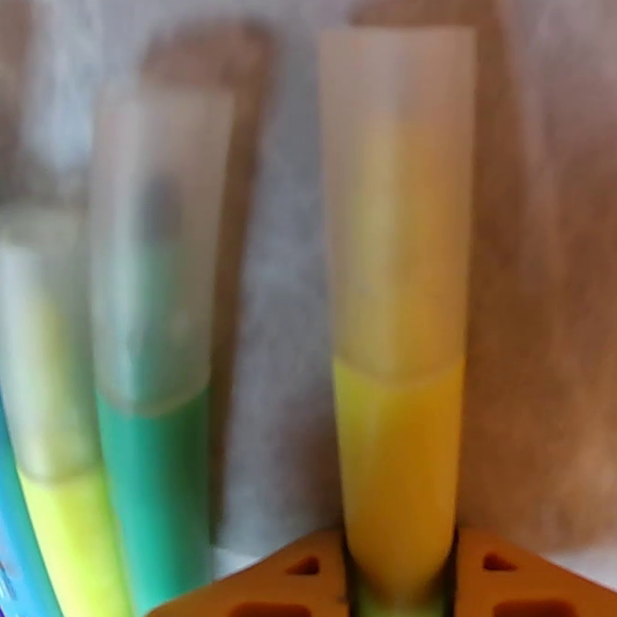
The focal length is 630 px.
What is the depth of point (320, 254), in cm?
7.3
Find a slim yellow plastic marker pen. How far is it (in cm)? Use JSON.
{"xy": [394, 88], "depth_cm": 5.7}
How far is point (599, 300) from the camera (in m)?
0.07
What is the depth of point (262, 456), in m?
0.08
